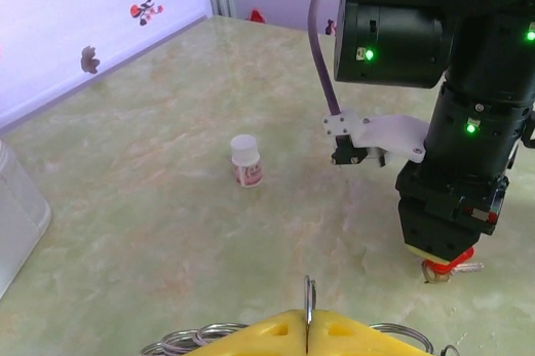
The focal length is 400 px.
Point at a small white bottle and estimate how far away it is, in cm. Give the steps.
Location: (246, 162)
Opposite edges: (242, 134), (250, 186)
Size in the image = √((250 − 242)² + (186 − 134)²) = 53 px
Real size ≈ 5.6 cm
Distance = focal length × real size / size in the image = 400 × 5.6 / 53 = 42.3 cm
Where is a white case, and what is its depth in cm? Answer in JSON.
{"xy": [11, 211], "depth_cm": 34.5}
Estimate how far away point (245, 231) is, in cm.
38.3
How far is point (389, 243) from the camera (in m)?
0.37
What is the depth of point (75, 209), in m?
0.41
